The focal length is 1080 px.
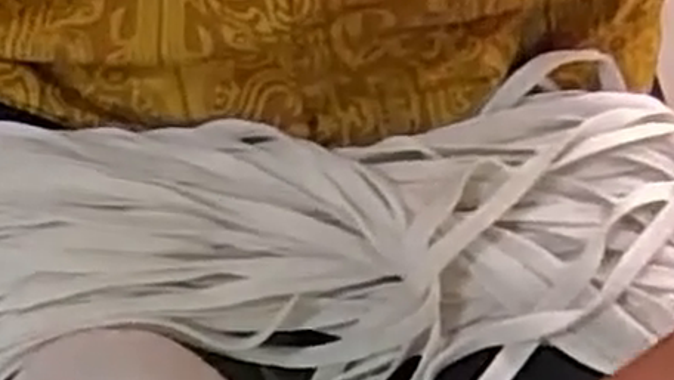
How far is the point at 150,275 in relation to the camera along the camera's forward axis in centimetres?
37.1

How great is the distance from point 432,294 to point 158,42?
0.12m

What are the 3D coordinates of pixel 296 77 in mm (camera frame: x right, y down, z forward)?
(-15, -41, 388)

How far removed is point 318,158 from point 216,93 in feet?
0.15

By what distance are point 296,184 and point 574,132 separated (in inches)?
3.91

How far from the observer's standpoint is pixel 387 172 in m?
0.37

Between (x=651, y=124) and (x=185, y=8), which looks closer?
(x=185, y=8)

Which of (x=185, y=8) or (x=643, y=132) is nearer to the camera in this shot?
(x=185, y=8)

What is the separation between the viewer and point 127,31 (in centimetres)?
36.0

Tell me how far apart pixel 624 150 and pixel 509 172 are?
46 mm

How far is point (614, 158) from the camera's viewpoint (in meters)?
0.39

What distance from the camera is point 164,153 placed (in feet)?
1.22

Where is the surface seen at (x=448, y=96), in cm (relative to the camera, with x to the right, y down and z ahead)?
(4.1, -3.4, 40.0)

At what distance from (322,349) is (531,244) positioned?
3.31 inches

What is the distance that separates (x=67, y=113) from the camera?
0.39 metres

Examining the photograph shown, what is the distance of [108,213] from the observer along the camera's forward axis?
0.37 metres

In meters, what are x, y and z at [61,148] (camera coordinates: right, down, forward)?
(-0.097, -0.015, 0.375)

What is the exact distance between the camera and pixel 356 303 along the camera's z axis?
387 millimetres

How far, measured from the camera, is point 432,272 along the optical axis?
1.169ft

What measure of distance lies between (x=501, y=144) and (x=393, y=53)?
5.2cm

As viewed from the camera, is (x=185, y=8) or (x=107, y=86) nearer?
(x=185, y=8)
